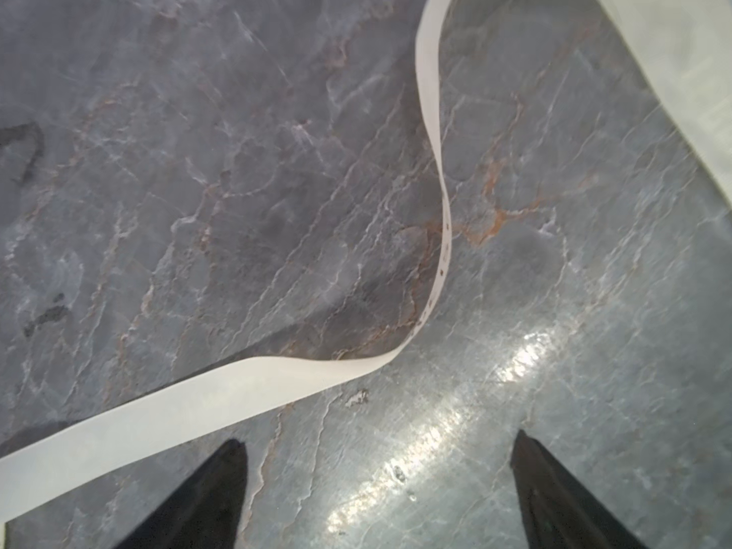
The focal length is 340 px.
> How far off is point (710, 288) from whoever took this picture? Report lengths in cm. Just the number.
12.3
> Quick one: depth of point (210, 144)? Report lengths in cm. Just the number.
13.7
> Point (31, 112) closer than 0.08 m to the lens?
No
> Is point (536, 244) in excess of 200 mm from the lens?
No
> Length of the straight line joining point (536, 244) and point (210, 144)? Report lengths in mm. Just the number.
133
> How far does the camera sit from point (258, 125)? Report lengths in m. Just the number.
0.133
